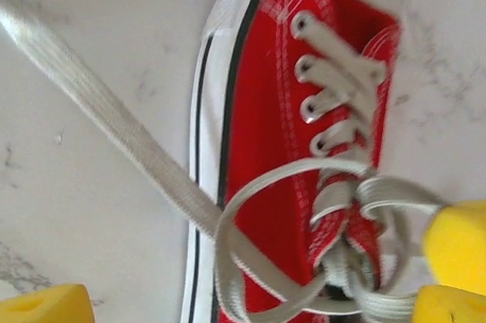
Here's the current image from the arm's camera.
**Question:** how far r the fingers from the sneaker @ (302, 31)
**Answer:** 11 centimeters

